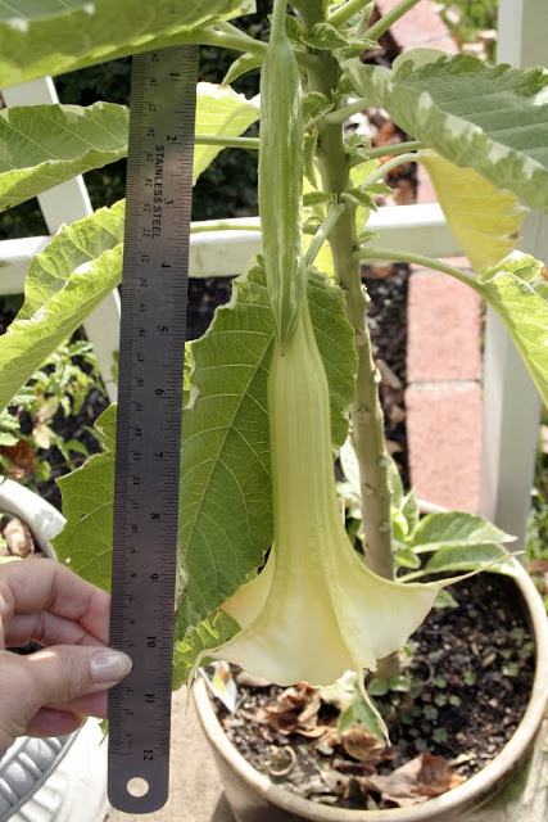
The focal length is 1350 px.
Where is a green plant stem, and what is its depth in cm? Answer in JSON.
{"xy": [362, 339], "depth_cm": 65.3}
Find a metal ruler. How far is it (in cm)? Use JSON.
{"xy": [149, 421], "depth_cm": 56.6}
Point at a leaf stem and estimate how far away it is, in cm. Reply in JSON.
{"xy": [415, 260], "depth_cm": 64.6}
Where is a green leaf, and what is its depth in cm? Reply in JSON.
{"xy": [217, 450], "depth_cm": 58.9}
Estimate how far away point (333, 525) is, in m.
0.545
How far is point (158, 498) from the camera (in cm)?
57.4
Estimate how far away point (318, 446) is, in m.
0.537
